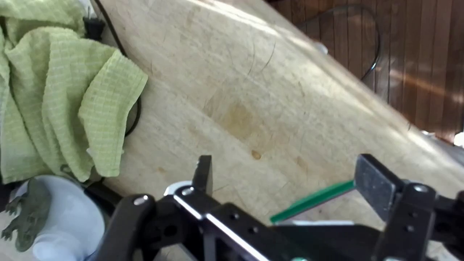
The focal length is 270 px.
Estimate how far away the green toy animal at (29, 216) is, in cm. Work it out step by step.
Physical size: about 7.6 cm
Edges: (9, 203), (44, 225)
Size in pixels = sqrt((44 - 9)^2 + (225 - 203)^2) = 41 px
Depth = focal length * physical size / size in pixels = 270 * 7.6 / 41 = 50.0 cm
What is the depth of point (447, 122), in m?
1.270
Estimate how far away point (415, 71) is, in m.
1.232
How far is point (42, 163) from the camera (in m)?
0.443
